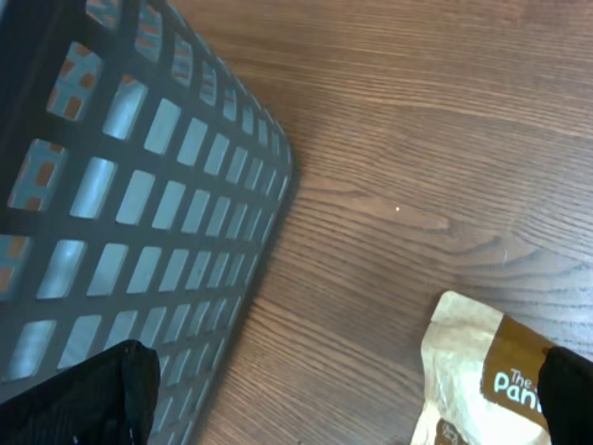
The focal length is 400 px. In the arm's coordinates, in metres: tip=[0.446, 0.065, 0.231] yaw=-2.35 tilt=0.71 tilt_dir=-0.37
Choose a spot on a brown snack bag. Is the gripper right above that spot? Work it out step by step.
Brown snack bag: pixel (482, 351)
Where the gripper would land: (434, 320)
Offset right in the picture ≈ 0.032 m
Offset up in the picture ≈ -0.018 m
Picture right, in the arm's axes = (cos(yaw), sin(yaw)) = (cos(-2.35), sin(-2.35)) = (-0.703, -0.711)
Picture up, in the arm's axes = (-sin(yaw), cos(yaw)) = (0.711, -0.703)
Move = offset right × picture right + offset up × picture up = 0.032 × (-0.703, -0.711) + (-0.018) × (0.711, -0.703) = (-0.035, -0.010) m
Target = tip + move = (0.446, 0.065) + (-0.035, -0.010) = (0.411, 0.055) m
Length of the move = √((-0.035)² + (-0.010)²) = 0.036 m
Lined up (within 0.02 m)? 0.036 ≥ 0.02, so no
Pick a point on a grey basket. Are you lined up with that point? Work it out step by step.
Grey basket: pixel (122, 178)
Where the gripper would land: (434, 320)
Offset right in the picture ≈ -0.116 m
Offset up in the picture ≈ 0.066 m
Picture right, in the arm's axes = (cos(yaw), sin(yaw)) = (cos(-2.35), sin(-2.35)) = (-0.703, -0.711)
Picture up, in the arm's axes = (-sin(yaw), cos(yaw)) = (0.711, -0.703)
Move = offset right × picture right + offset up × picture up = -0.116 × (-0.703, -0.711) + 0.066 × (0.711, -0.703) = (0.128, 0.036) m
Target = tip + move = (0.446, 0.065) + (0.128, 0.036) = (0.574, 0.101) m
Length of the move = √(0.128² + 0.036²) = 0.133 m
Lined up (within 0.02 m)? 0.133 ≥ 0.02, so no
